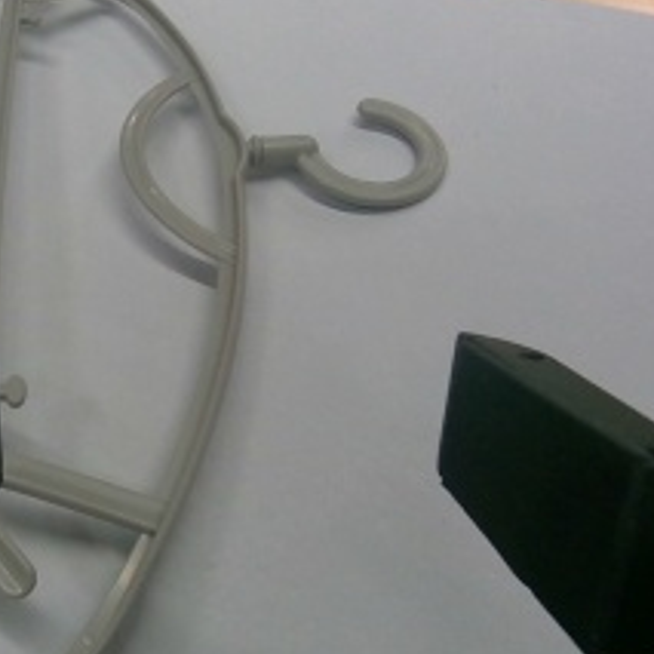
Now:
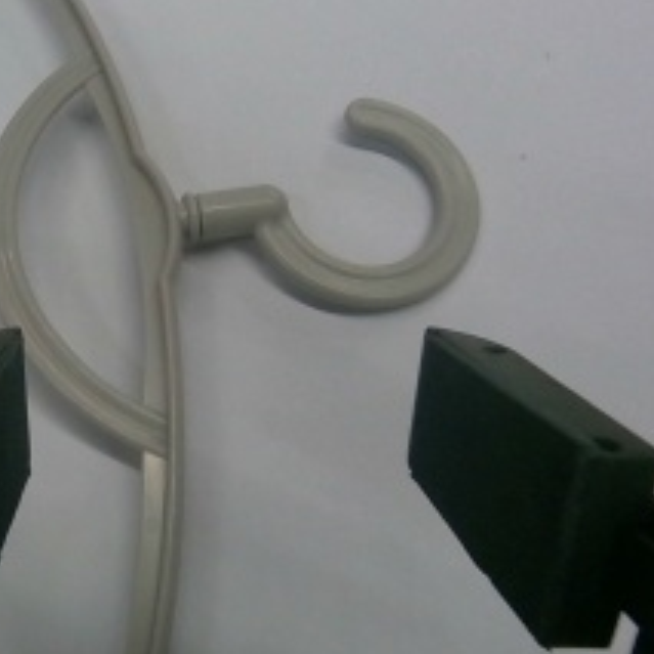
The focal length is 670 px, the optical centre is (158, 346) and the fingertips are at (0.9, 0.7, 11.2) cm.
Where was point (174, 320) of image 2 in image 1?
[243, 204]
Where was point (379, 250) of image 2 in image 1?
[379, 173]
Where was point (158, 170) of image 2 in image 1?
[235, 123]
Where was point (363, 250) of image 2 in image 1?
[369, 173]
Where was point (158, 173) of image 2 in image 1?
[234, 125]
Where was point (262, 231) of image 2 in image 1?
[301, 159]
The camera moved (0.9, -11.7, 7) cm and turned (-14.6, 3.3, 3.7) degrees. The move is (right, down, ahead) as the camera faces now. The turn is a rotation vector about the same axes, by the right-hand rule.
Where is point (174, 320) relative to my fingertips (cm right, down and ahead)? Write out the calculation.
Same point in image 1: (243, 204)
Lens distortion: small
Without the rotation = (243, 204) rotated by (14.6, -3.3, -3.7) degrees = (194, 8)
Parallax in y = 8 − 320 = -312 px
Pixels from centre = 8 − 346 = -338 px
Depth = (focal length × move down − pixels from centre × move ahead) / parallax = (670 × (-11.7) − (-338) × 7) / (-312) = (-7839 − (-2366)) / (-312) = -5473 / (-312) = 17.5 cm
Right of the camera = (x − centre x) × depth / focal length = (174 − 158) × 17.5 / 670 = 0.4 cm
Down from the camera = (y − centre y) × depth / focal length = (320 − 346) × 17.5 / 670 = -0.7 cm
Offset = (right, down, depth) − fingertips = (0.4, -0.7, 17.5) − (0.9, 0.7, 11.2) = (-0.5, -1.4, 6.3) cm
Between the fingers? no
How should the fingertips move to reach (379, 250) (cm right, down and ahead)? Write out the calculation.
Same point in image 1: (379, 173)
Lens distortion: small
Without the rotation = (379, 173) rotated by (14.6, -3.3, -3.7) degrees = (340, -36)
Parallax in y = -36 − 250 = -286 px
Pixels from centre = -36 − 346 = -382 px
Depth = (focal length × move down − pixels from centre × move ahead) / parallax = (670 × (-11.7) − (-382) × 7) / (-286) = (-7839 − (-2674)) / (-286) = -5165 / (-286) = 18.1 cm
Right of the camera = (x − centre x) × depth / focal length = (379 − 158) × 18.1 / 670 = 6.0 cm
Down from the camera = (y − centre y) × depth / focal length = (250 − 346) × 18.1 / 670 = -2.6 cm
Offset = (right, down, depth) − fingertips = (6.0, -2.6, 18.1) − (0.9, 0.7, 11.2) = (5.1, -3.3, 6.9) cm
Between the fingers? no
